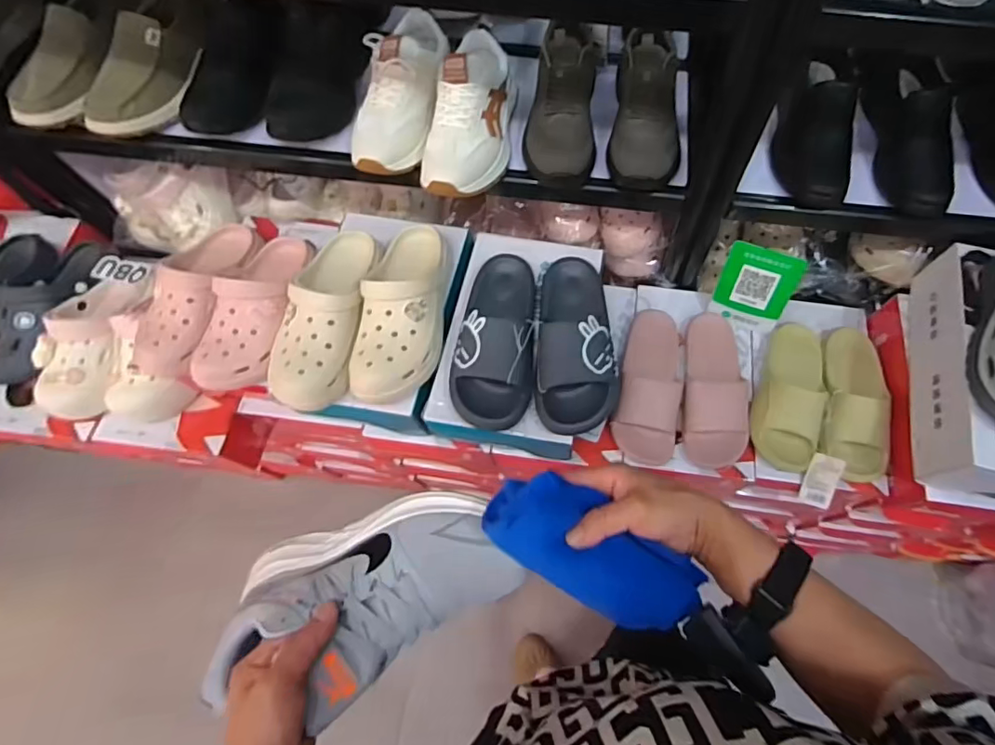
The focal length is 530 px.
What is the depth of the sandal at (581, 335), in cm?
73.4
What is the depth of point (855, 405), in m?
0.780
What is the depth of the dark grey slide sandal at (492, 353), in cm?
73.1
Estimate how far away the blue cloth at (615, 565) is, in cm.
41.7
